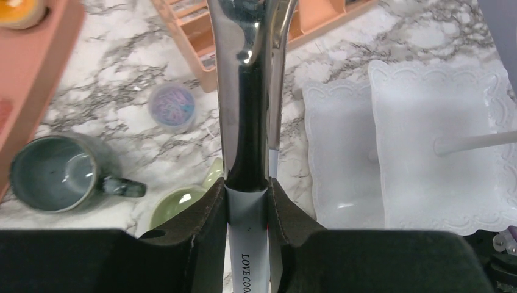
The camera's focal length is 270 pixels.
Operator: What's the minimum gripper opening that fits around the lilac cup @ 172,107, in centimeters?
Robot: Around 6.5 centimeters
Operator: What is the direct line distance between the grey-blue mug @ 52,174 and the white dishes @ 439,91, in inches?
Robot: Around 19.0 inches
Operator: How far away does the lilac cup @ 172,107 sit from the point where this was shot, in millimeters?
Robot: Around 328 millimeters
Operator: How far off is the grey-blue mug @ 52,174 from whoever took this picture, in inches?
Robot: Around 12.7 inches
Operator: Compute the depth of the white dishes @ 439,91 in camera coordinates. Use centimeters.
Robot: Around 31.4 centimeters
